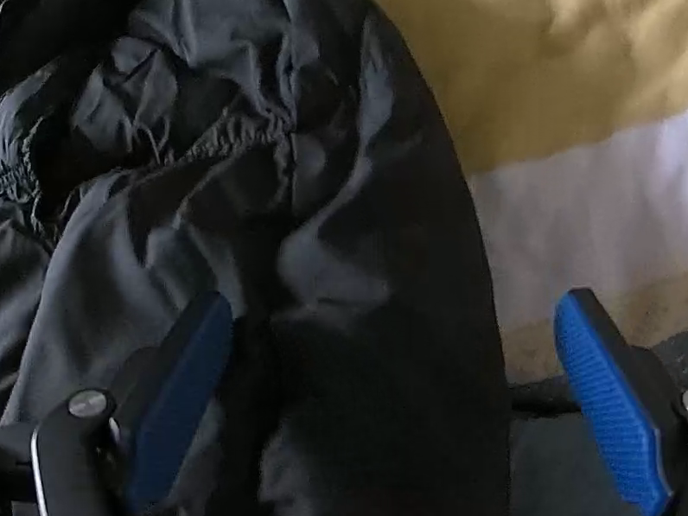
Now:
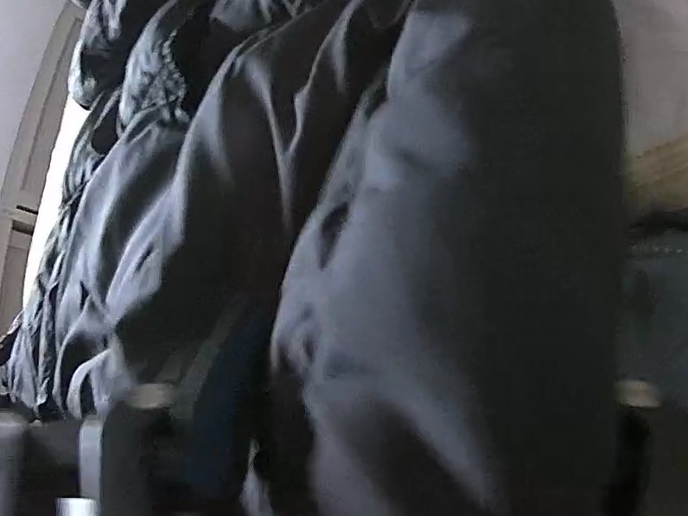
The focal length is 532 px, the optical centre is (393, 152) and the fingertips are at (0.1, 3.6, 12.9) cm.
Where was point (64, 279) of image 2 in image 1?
out of view
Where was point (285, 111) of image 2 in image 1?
[150, 272]
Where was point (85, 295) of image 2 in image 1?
out of view
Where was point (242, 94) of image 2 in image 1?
[110, 245]
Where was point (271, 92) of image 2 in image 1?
[138, 250]
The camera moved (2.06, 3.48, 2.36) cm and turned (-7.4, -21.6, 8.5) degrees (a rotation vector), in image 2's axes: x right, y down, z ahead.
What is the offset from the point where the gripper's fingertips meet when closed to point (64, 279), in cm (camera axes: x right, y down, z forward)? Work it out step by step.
In image 1: out of view, so can't triangulate
Depth by eye ≈ 24.5 cm
Right of the camera ≈ -18.1 cm
Down from the camera ≈ 6.9 cm
Offset = (right, down, depth) − fingertips = (-18.1, 6.9, 24.5) − (0.1, 3.6, 12.9) = (-18.2, 3.3, 11.6) cm
If I closed now, would that point be between the fingertips? no
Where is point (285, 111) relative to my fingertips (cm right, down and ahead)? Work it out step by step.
In image 1: (150, 272)
Lens distortion: too large to triangulate
Depth by eye ≈ 14.3 cm
Right of the camera = (x − centre x) × depth ÷ focal length = (285 − 393) × 14.3 ÷ 532 = -2.9 cm
Down from the camera = (y − centre y) × depth ÷ focal length = (111 − 152) × 14.3 ÷ 532 = -1.1 cm
Offset = (right, down, depth) − fingertips = (-2.9, -1.1, 14.3) − (0.1, 3.6, 12.9) = (-3.0, -4.7, 1.4) cm
If I closed now, would that point be between the fingertips? no
